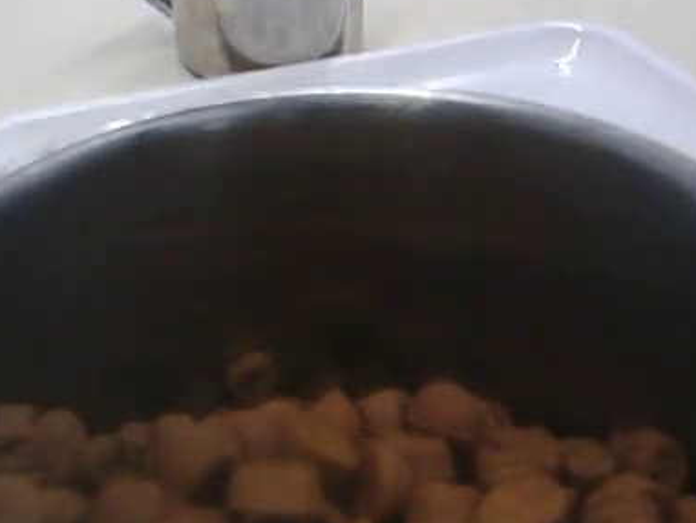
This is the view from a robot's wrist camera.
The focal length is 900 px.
Estimate how far the spot at pixel (316, 72) lies from the spot at pixel (333, 42) in the physical scene. In mm, please. Leave out the unit.
17
Can you tell me whether the spot at pixel (435, 436) or the spot at pixel (333, 42) is closer to the camera?
spot at pixel (435, 436)
Work out how far the spot at pixel (375, 346) is from the camera's viewpoint. In mm, please. Leave out the unit.
126
Of the spot at pixel (316, 72) and the spot at pixel (273, 448), which has the smaller depth?
spot at pixel (273, 448)
